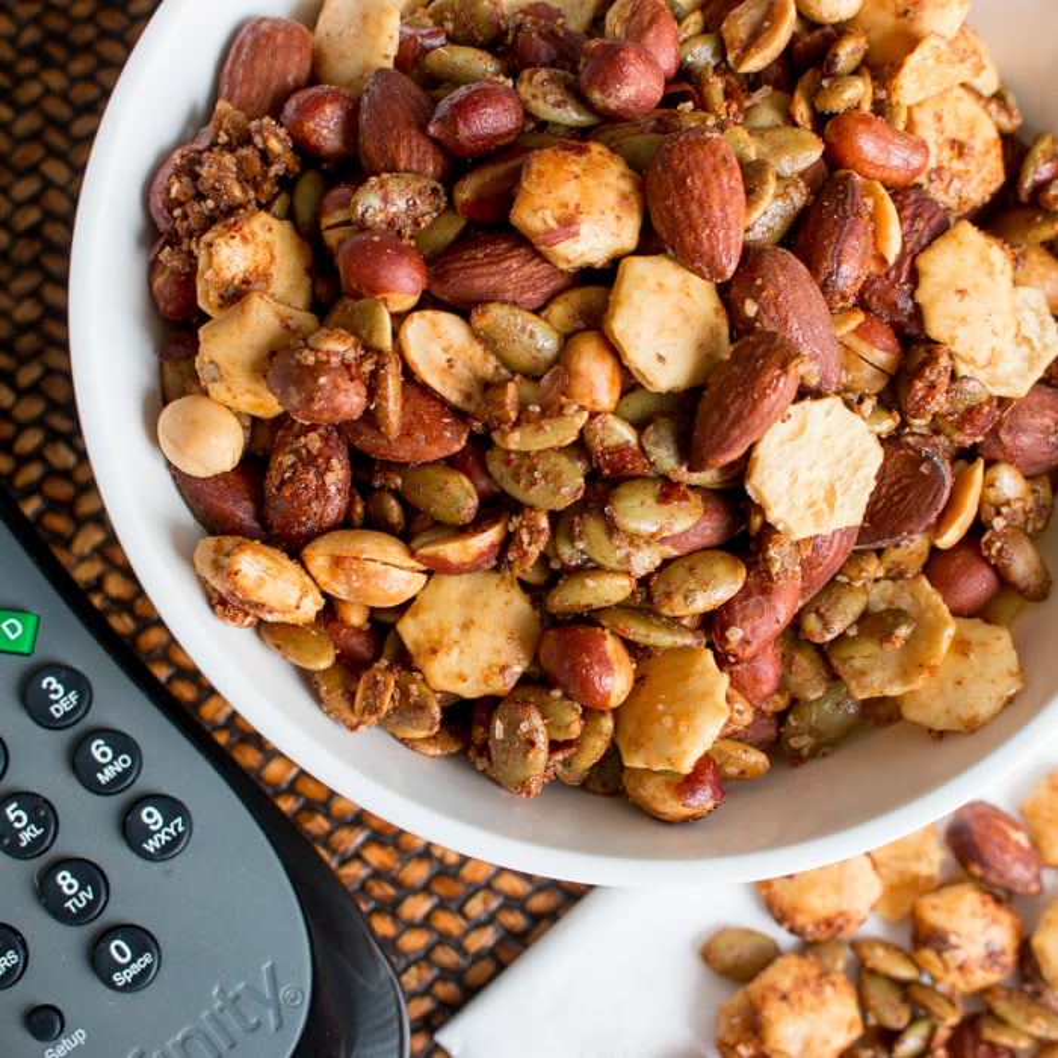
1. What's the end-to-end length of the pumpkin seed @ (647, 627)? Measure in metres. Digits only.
0.016
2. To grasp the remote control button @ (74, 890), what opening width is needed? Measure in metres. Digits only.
0.010
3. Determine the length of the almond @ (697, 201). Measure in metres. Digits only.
0.021
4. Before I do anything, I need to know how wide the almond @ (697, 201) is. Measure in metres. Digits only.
0.013
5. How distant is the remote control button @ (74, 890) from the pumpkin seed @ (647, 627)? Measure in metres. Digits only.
0.091
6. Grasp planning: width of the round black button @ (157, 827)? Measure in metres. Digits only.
0.010
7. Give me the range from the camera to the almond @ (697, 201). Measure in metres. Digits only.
0.246
